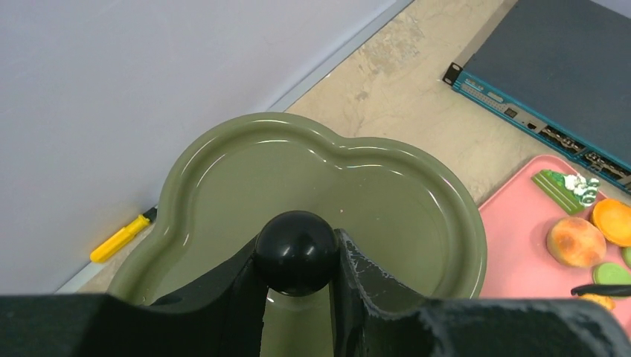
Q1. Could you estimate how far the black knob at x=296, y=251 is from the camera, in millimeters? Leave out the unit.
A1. 106

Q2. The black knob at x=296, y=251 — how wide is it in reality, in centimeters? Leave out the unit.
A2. 3.0

